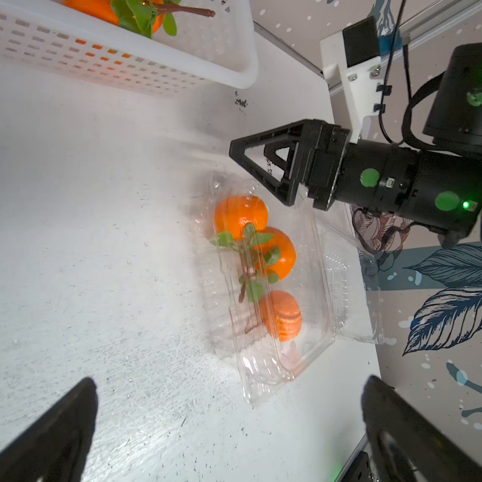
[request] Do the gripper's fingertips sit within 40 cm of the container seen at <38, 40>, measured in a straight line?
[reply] yes
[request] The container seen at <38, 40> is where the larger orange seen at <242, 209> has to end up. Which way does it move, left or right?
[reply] left
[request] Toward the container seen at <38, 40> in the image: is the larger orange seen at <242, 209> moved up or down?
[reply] up
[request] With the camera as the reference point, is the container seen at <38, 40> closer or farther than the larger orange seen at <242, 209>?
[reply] closer
